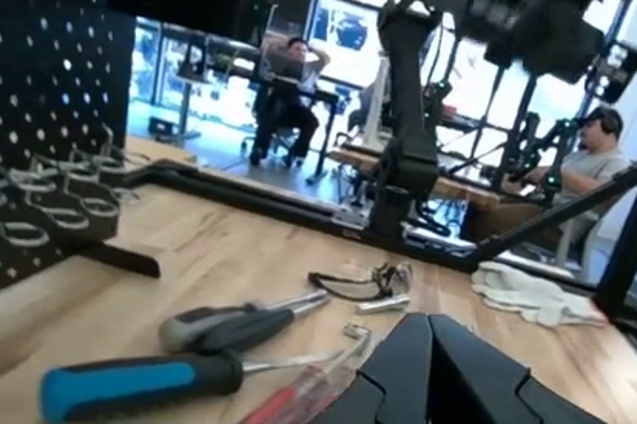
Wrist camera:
If I flick the handle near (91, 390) sideways toward whichever left-or-right border of the image is farthest, does it go right or left?
1) left
2) right

2

Which of left or right would make the claim 'the handle isn't on the gripper's ___' the truth, judging by the camera view?
1) left
2) right

2

